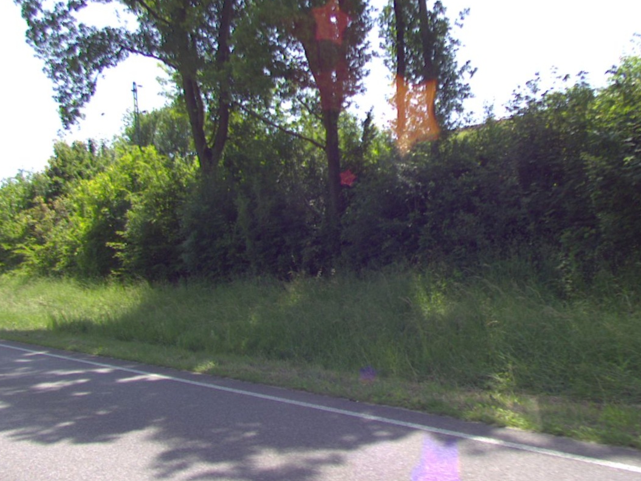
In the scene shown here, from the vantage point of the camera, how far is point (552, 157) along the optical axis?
524 inches

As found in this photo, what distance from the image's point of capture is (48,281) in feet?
95.6

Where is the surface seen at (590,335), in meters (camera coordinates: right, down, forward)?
(3.88, 1.33, 8.45)

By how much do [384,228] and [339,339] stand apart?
220 inches

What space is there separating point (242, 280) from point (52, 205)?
23.6 m

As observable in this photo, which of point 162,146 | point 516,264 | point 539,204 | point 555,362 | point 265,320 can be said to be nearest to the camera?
point 555,362

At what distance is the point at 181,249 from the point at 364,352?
43.1 ft

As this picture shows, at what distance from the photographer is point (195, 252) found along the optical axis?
75.8 feet

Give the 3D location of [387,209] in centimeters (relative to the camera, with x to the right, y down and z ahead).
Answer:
(183, -81, 1640)

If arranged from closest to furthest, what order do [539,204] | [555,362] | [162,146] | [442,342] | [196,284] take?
1. [555,362]
2. [442,342]
3. [539,204]
4. [196,284]
5. [162,146]

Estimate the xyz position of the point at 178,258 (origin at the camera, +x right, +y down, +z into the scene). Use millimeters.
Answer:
(-5532, 699, 24153)

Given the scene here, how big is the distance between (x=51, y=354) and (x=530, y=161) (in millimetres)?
11043

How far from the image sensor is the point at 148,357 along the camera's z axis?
11005 mm

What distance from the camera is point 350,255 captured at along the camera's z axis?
57.9 feet

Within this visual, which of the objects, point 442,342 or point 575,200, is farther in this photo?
point 575,200

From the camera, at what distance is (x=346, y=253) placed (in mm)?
17451

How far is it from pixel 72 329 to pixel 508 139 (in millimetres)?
12835

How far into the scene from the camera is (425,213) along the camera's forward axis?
16071mm

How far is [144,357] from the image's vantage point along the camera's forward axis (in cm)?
1097

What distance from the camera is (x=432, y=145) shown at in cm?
1570

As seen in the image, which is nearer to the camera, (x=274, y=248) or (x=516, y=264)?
(x=516, y=264)

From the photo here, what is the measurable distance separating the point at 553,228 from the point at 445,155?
4.40m

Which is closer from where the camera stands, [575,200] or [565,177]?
[575,200]
